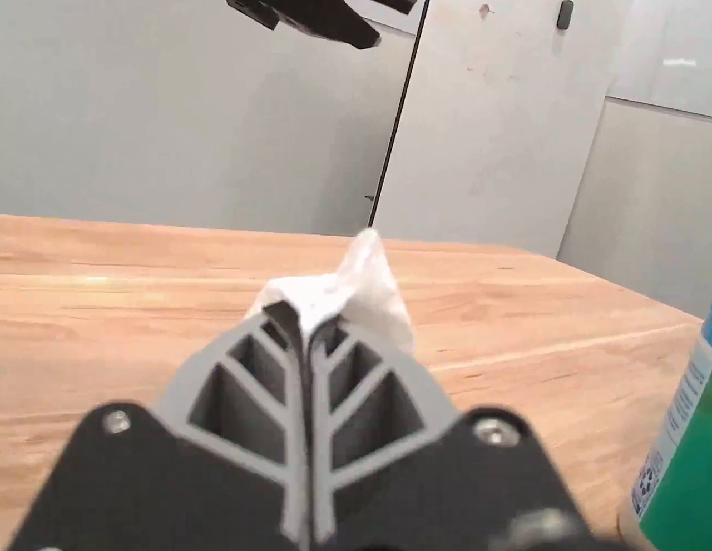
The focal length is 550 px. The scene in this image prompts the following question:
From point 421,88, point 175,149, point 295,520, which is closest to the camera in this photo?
point 295,520

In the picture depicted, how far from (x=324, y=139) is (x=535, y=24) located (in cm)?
100.0

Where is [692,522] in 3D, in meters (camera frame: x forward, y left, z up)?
(0.248, -0.155, -0.117)

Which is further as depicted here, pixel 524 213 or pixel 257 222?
pixel 524 213

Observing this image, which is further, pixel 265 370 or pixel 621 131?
pixel 621 131

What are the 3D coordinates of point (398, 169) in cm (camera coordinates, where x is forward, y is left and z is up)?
(202.6, -16.9, 39.2)

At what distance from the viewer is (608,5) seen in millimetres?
2275

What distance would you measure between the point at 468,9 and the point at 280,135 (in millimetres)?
852

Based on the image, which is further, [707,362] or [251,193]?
[251,193]

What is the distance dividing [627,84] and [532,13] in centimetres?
84.9

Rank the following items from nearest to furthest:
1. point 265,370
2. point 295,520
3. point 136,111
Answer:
point 295,520 < point 265,370 < point 136,111

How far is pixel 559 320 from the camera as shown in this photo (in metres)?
0.625

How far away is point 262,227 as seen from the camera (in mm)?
2079

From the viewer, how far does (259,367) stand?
99mm

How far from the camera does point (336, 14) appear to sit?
10.79 inches

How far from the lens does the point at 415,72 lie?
6.204 ft

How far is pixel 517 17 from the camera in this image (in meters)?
2.035

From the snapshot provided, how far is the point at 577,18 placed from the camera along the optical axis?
221.0 centimetres

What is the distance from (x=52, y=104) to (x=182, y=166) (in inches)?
18.73

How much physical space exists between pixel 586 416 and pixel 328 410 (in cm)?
38.7

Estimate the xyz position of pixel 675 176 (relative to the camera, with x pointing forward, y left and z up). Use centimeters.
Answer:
(246.1, -149.2, 42.3)

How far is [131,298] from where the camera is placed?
1.310 ft

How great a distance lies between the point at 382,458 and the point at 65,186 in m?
1.826
